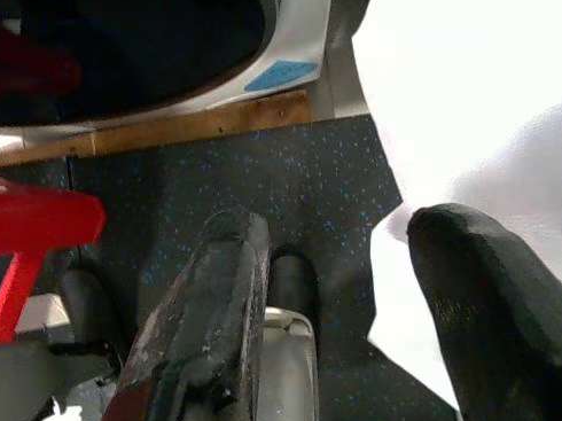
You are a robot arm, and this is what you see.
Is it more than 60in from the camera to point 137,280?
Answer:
no
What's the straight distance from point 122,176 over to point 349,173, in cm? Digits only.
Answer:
32.5
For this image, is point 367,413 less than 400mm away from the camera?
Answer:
no
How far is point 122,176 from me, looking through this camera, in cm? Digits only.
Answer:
65.8
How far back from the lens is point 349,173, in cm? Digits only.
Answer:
63.6
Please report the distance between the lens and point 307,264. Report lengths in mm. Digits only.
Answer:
632
